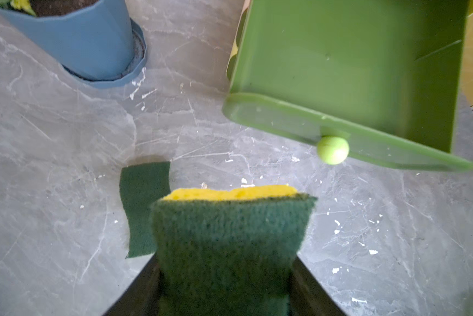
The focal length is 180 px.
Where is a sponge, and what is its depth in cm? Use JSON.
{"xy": [228, 237], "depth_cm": 6.6}
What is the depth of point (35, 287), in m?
0.224
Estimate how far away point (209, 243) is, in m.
0.067
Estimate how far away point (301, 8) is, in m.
0.193
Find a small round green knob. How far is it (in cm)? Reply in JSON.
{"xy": [332, 146], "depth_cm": 14.9}
